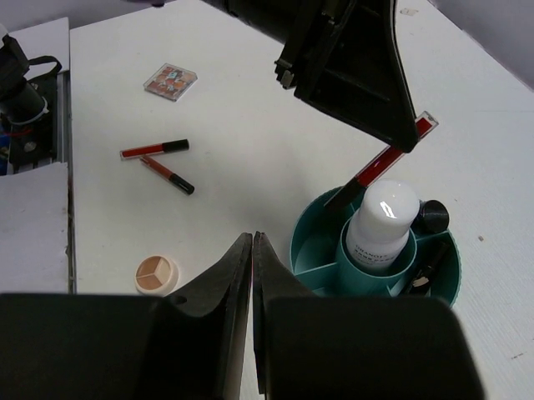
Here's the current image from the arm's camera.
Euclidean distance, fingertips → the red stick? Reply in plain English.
From the end effector fingertips to the red stick it is 13.4 cm.

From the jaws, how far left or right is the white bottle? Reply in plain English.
Centering the tool tip on the white bottle calls for a sideways translation of 7.9 cm to the right.

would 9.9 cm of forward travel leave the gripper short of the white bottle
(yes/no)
No.

